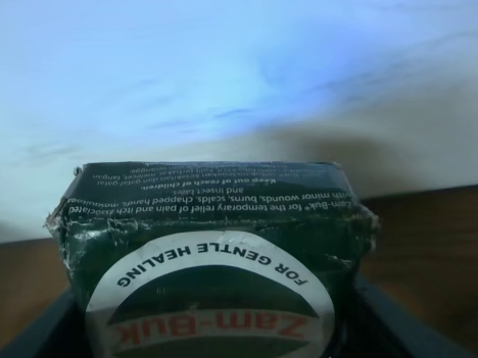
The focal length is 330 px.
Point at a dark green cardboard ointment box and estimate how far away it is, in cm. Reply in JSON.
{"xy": [212, 247], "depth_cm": 5.8}
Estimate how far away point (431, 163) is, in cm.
24.7
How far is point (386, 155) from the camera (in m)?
0.241
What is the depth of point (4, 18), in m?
0.173
